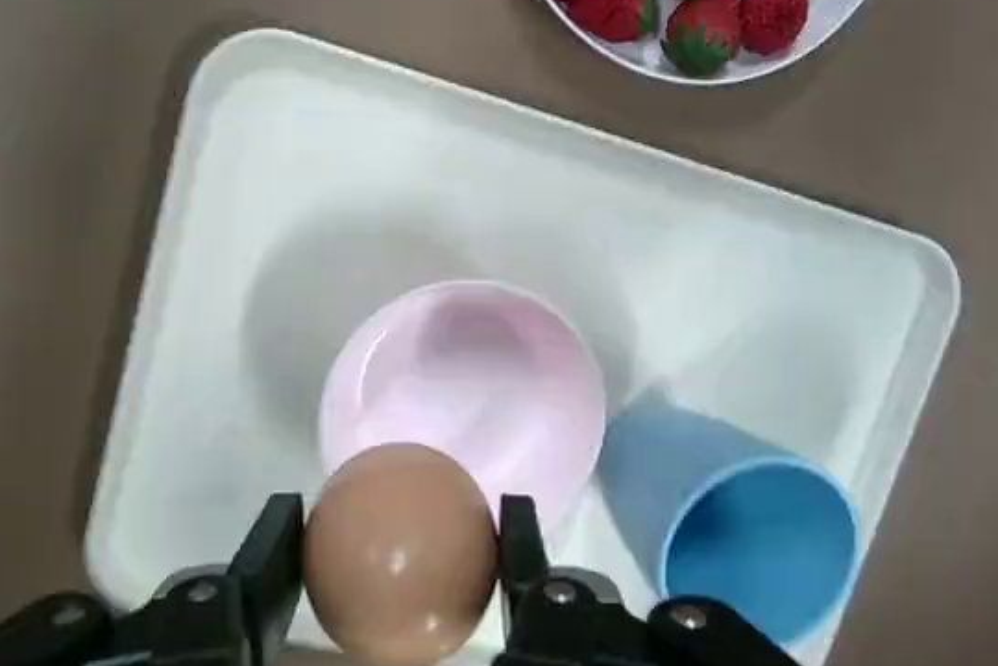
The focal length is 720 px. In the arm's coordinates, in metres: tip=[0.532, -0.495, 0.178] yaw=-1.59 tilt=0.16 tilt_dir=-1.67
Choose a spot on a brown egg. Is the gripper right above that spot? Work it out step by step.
Brown egg: pixel (400, 555)
Going straight down, the gripper lands at: (405, 540)
Error right in the image ≈ -0.003 m
Error up in the image ≈ 0.009 m (measured parallel to the ground, though from here the point appears below the landing spot)
Image right, in the arm's axes = (cos(yaw), sin(yaw)) = (cos(-1.59), sin(-1.59)) = (-0.019, -1.000)
Image up, in the arm's axes = (-sin(yaw), cos(yaw)) = (1.000, -0.019)
Move = error right * image right + error up * image up = -0.003 * (-0.019, -1.000) + 0.009 * (1.000, -0.019) = (0.009, 0.003) m
New position = tip + move = (0.532, -0.495) + (0.009, 0.003) = (0.541, -0.492) m
Distance to move = sqrt(0.009^2 + 0.003^2) = 0.009 m
Lined up (within 0.02 m)? 0.009 < 0.02, so yes
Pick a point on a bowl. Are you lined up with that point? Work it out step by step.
Bowl: pixel (466, 382)
Going straight down, the gripper lands at: (405, 540)
Error right in the image ≈ 0.042 m
Error up in the image ≈ -0.006 m (measured parallel to the ground, though from here the point appears above the landing spot)
Image right, in the arm's axes = (cos(yaw), sin(yaw)) = (cos(-1.59), sin(-1.59)) = (-0.019, -1.000)
Image up, in the arm's axes = (-sin(yaw), cos(yaw)) = (1.000, -0.019)
Move = error right * image right + error up * image up = 0.042 * (-0.019, -1.000) + (-0.006) * (1.000, -0.019) = (-0.007, -0.042) m
New position = tip + move = (0.532, -0.495) + (-0.007, -0.042) = (0.525, -0.537) m
Distance to move = sqrt((-0.007)^2 + (-0.042)^2) = 0.043 m
Lined up (within 0.02 m)? 0.043 >= 0.02, so no
